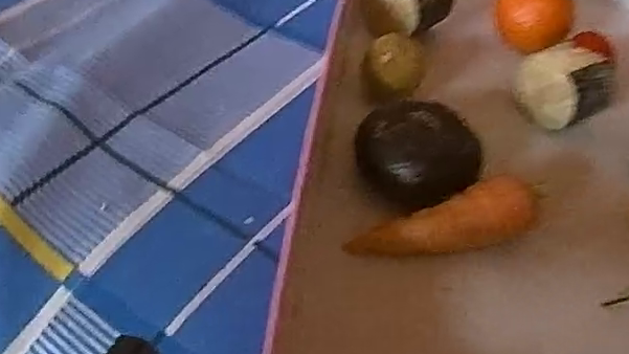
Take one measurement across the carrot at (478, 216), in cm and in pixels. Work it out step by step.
Actual size ≈ 5.4 cm
Edge pixels: (382, 255), (536, 194)
Size in the image = √((536 − 382)² + (255 − 194)²) = 166 px
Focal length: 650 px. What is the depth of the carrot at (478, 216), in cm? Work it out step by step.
Depth = focal length × actual size ÷ size in the image = 650 × 5.4 ÷ 166 = 21.1 cm
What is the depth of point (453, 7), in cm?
30.2
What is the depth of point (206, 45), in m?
0.29
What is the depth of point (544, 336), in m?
0.19
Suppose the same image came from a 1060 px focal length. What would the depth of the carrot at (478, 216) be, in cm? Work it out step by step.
Depth = focal length × actual size ÷ size in the image = 1060 × 5.4 ÷ 166 = 34.5 cm
